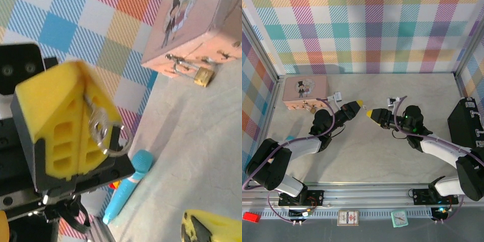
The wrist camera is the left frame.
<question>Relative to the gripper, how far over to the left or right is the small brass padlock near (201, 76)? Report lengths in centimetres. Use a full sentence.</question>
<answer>The left/right displacement of the small brass padlock near (201, 76) relative to the tool tip is 19.9 centimetres to the right.</answer>
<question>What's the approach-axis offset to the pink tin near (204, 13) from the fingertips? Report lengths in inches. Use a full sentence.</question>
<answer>The forward distance from the fingertips along the gripper's pointing direction to the pink tin near (204, 13) is 13.6 inches.</answer>
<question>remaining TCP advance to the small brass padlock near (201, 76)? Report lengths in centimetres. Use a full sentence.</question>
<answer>Along the gripper's pointing direction, the small brass padlock near (201, 76) lies ahead of the fingertips by 37.2 centimetres.</answer>
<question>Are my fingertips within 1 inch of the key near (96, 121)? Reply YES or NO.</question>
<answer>NO</answer>
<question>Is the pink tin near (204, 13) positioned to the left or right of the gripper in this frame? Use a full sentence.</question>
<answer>In the photo, the pink tin near (204, 13) is found to the right of the gripper.</answer>
